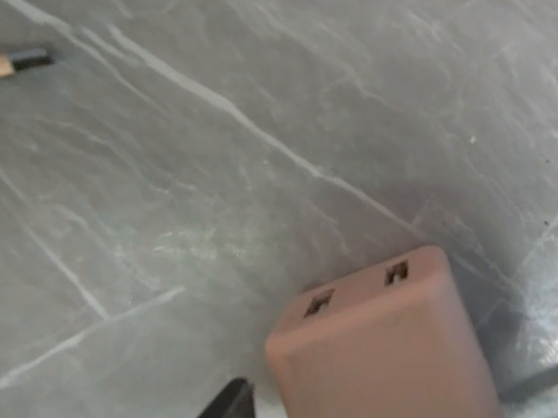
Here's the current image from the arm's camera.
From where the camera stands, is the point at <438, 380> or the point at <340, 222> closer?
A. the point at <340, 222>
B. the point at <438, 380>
B

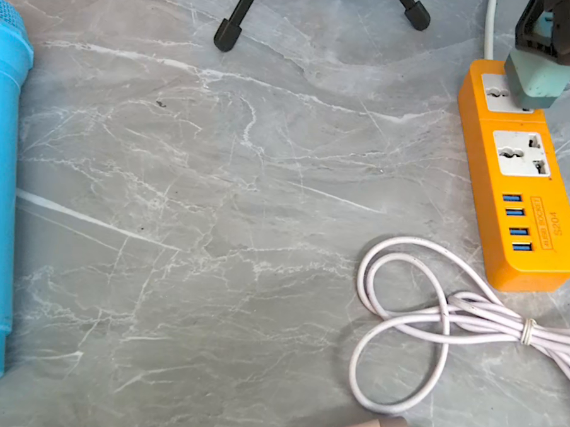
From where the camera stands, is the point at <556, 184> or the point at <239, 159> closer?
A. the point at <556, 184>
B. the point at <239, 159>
A

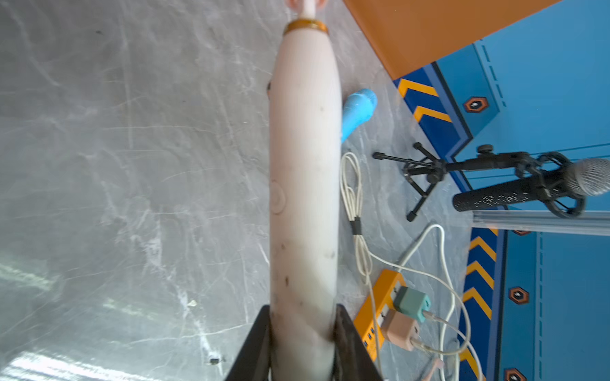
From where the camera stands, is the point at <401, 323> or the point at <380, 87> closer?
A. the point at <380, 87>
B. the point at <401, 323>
B

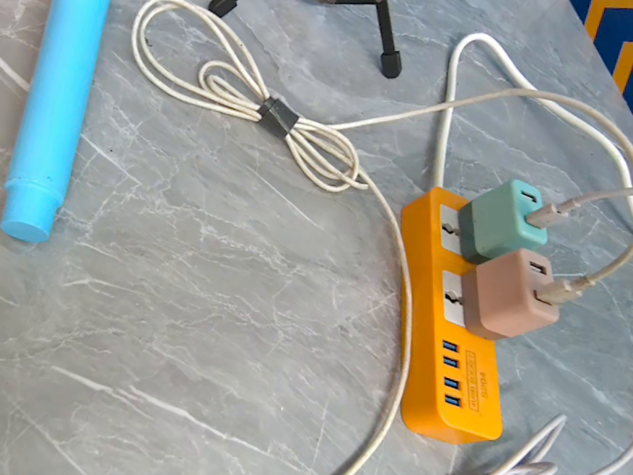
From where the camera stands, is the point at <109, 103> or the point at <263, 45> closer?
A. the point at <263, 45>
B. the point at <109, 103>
B

